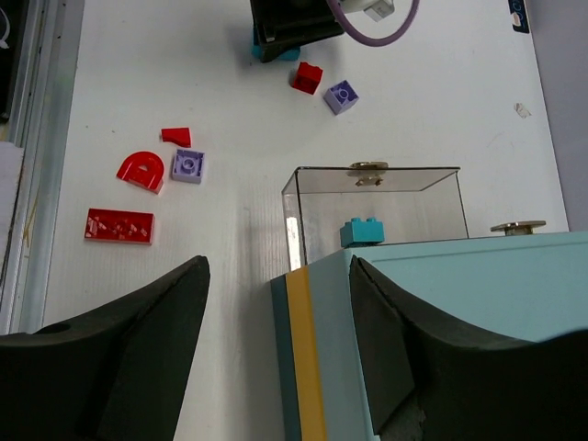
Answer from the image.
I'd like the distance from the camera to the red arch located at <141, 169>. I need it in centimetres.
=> 40.1 centimetres.
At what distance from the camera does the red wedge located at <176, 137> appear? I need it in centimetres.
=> 41.9 centimetres.
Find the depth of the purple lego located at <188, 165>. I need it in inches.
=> 16.5 inches.
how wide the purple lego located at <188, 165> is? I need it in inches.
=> 1.3 inches.
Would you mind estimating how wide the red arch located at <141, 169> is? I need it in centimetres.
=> 4.7 centimetres.
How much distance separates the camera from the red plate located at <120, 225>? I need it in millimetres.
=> 376 millimetres.
